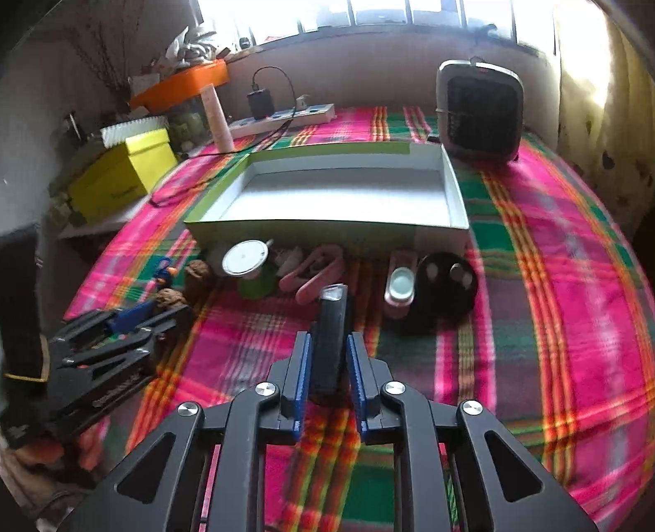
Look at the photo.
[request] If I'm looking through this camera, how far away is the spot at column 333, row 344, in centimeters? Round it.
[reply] 12 cm.
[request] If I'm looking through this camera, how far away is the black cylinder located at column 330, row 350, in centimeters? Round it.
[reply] 11 cm.
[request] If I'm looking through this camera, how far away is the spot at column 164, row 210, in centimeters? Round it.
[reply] 33 cm.
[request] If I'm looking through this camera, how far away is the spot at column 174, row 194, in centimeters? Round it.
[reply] 36 cm.
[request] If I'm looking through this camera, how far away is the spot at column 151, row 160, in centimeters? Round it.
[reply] 40 cm.
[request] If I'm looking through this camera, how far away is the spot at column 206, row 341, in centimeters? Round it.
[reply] 17 cm.
